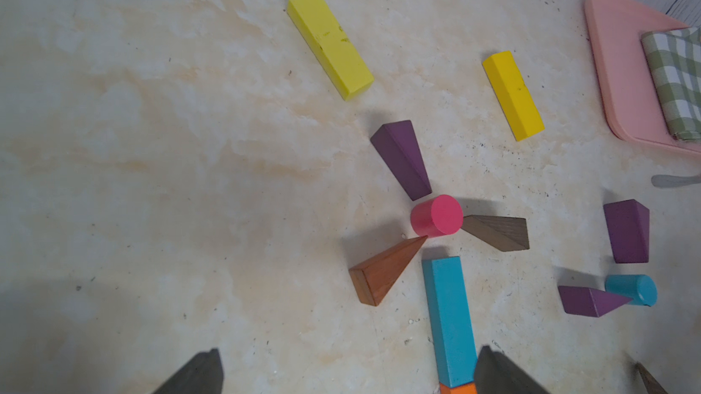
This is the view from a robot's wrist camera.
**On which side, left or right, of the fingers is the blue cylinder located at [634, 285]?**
Right.

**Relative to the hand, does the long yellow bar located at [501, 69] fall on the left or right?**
Right.

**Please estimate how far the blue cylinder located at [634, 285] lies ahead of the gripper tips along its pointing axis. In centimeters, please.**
15.2 cm.

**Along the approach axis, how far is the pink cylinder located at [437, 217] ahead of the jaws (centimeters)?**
12.8 cm.

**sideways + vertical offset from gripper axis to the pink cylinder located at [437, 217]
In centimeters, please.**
Right 7.4 cm, down 2.2 cm.

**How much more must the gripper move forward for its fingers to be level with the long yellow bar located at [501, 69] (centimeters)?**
26.2 cm.

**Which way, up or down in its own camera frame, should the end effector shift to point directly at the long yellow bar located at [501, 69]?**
Up.

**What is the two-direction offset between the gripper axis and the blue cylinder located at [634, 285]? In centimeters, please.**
Right 29.0 cm, down 10.9 cm.

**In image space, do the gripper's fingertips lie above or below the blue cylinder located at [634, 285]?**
Below.

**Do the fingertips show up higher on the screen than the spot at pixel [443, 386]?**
Yes.

